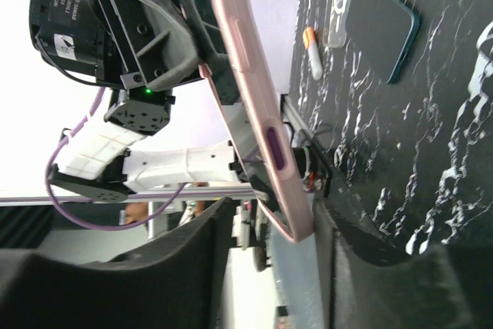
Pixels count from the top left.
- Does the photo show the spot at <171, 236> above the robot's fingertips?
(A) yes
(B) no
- (B) no
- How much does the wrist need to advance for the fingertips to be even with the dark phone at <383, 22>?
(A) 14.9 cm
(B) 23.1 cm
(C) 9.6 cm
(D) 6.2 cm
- (B) 23.1 cm
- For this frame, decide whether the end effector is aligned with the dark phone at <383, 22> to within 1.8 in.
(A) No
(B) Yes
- (A) No
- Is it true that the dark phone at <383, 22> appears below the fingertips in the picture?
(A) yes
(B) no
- (B) no
